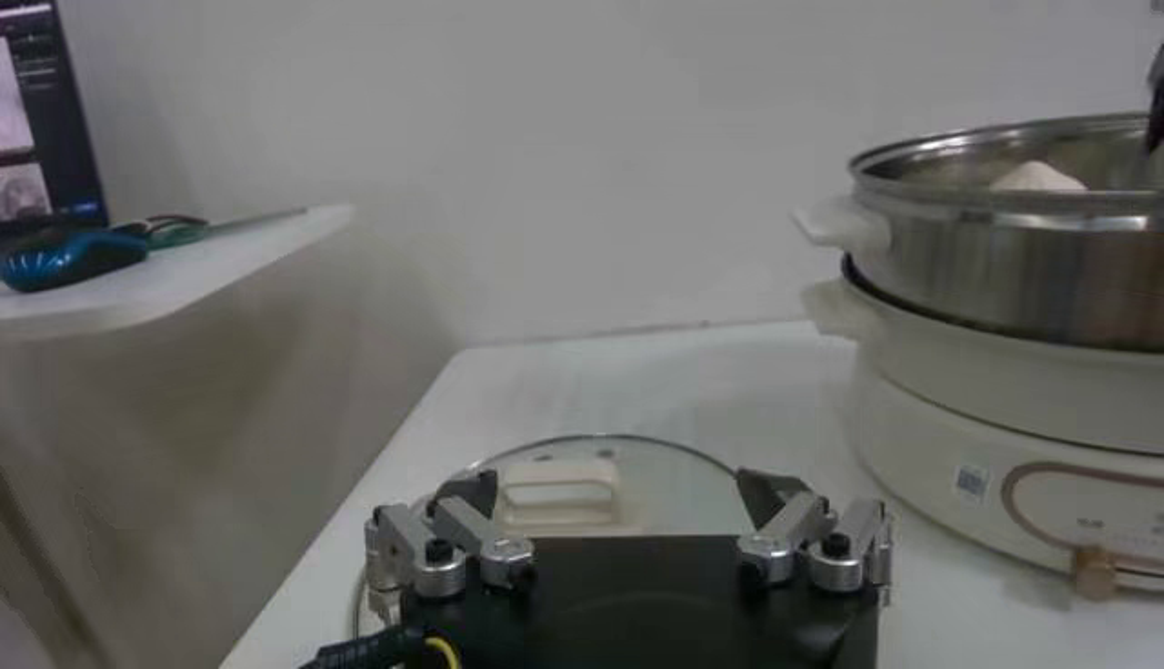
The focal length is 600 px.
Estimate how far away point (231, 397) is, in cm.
87.3
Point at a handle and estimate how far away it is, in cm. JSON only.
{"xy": [839, 224], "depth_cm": 36.7}
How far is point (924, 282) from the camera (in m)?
0.331
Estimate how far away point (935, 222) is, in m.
0.314
